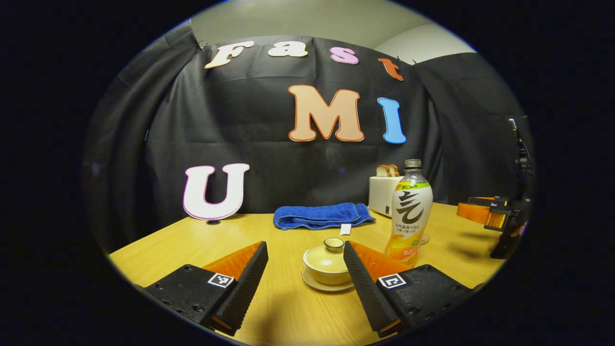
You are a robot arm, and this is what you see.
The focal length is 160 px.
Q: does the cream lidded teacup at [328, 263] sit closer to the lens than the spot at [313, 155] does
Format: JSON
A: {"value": true}
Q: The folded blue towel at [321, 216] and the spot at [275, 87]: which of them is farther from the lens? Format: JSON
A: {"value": "spot at [275, 87]"}
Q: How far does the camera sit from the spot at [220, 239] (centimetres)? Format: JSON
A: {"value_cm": 33}
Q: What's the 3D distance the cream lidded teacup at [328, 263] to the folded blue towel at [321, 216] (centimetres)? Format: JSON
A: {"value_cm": 36}
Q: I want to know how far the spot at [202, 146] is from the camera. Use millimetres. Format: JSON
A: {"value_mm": 574}
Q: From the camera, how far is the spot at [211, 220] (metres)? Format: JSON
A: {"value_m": 0.48}
